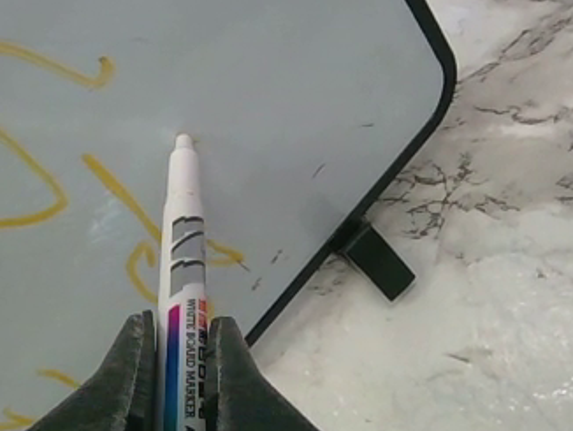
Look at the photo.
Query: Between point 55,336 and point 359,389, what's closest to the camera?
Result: Point 55,336.
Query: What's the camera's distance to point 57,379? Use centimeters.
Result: 20.1 centimetres.
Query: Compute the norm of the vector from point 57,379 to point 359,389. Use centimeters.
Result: 11.0 centimetres.
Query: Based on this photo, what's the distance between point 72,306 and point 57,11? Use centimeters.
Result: 8.3 centimetres.
